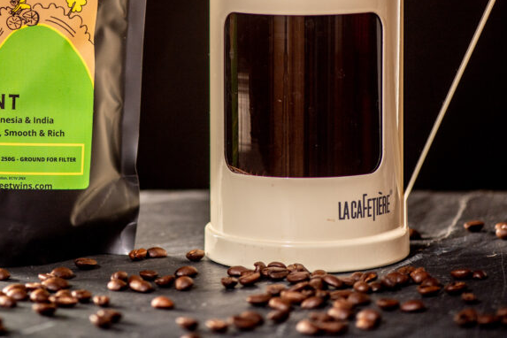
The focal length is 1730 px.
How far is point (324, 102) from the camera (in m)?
0.85
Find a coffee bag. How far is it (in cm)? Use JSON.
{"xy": [1, 42], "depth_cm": 87.8}
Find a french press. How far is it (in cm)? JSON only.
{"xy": [310, 36], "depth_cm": 84.9}
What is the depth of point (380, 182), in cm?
87.3
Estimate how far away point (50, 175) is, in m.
0.88
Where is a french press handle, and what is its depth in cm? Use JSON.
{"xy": [477, 30], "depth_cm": 90.8}
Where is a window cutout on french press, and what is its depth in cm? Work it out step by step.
Pixel: (303, 95)
Opposite edges: (298, 16), (306, 176)
Size in pixels = sqrt((306 - 298)^2 + (176 - 16)^2) = 160 px
Physical size: about 7.9 cm
Depth = focal length * physical size / size in pixels = 1730 * 7.9 / 160 = 85.4 cm
